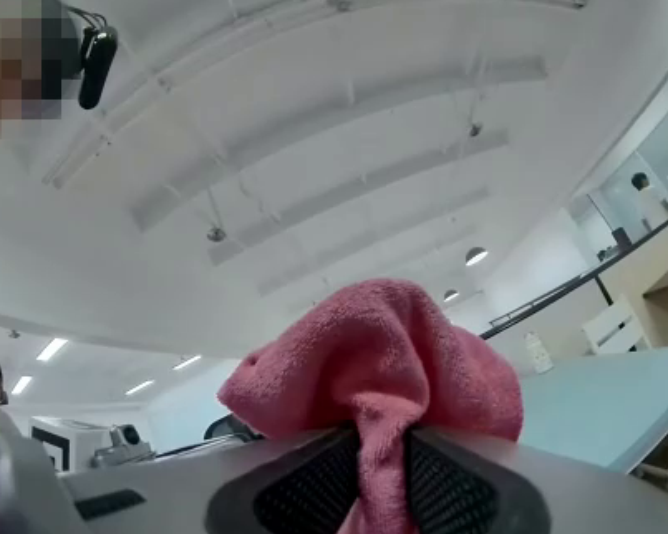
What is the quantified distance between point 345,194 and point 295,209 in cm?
80.9

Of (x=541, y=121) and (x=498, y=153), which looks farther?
(x=498, y=153)

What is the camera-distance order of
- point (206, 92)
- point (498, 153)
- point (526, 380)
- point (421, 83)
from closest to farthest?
point (526, 380)
point (206, 92)
point (421, 83)
point (498, 153)

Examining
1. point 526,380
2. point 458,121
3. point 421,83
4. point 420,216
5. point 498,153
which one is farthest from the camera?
point 420,216

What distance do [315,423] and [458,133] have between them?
14.623ft

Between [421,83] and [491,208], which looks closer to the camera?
[421,83]

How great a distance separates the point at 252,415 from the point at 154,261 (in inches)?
158.57

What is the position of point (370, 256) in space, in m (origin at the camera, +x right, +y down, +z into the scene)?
(0.818, -0.251, 5.657)

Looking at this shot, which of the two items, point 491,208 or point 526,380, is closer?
point 526,380

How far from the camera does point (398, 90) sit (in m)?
2.545

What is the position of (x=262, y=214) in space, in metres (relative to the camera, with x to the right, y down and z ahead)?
(-1.048, -0.764, 3.690)

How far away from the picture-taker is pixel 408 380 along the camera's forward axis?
0.266 ft

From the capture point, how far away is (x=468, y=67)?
237.1 centimetres

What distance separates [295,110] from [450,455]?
117.64 inches

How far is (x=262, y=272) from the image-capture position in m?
4.778

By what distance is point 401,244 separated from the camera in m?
5.673

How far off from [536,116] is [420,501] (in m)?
4.930

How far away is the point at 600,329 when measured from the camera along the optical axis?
2.247ft

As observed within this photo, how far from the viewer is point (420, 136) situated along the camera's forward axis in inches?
132.80

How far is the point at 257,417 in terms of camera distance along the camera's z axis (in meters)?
0.083

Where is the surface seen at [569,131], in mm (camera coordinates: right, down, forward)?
(3234, -2103, 2434)

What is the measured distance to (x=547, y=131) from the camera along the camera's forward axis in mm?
2819

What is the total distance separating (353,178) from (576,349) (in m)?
3.570
